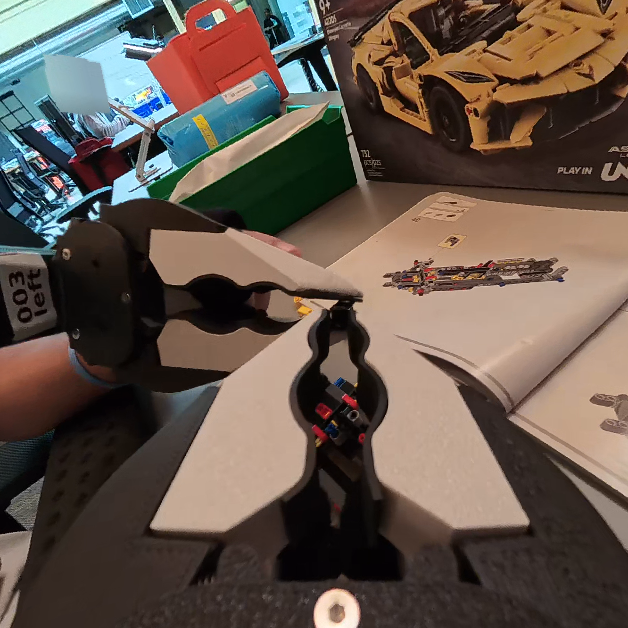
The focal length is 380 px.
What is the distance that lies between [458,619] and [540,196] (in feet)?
1.356

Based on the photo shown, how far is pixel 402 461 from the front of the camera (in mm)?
71

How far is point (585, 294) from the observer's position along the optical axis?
23.3cm

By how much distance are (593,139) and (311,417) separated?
12.70 inches

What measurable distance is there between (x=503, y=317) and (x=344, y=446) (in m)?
0.137

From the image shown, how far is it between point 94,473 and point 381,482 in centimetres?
31.2

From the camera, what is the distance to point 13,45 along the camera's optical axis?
17.572 feet

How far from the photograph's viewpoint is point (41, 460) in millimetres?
419

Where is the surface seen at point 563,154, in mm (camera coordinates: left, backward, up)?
(-226, -339, 139)

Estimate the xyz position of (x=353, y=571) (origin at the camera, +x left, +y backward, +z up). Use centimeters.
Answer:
(-2.2, -18.1, -13.4)

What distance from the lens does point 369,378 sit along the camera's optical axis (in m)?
0.098

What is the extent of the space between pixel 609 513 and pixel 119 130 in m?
3.791

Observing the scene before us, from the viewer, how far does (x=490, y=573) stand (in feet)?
0.169

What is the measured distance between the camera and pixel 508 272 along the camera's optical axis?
292 mm

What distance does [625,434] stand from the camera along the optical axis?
0.173 metres

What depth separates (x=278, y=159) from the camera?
0.523 m

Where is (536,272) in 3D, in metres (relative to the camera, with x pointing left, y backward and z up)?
(-0.168, -0.275, 0.029)

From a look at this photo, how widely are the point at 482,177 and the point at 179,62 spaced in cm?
120.3
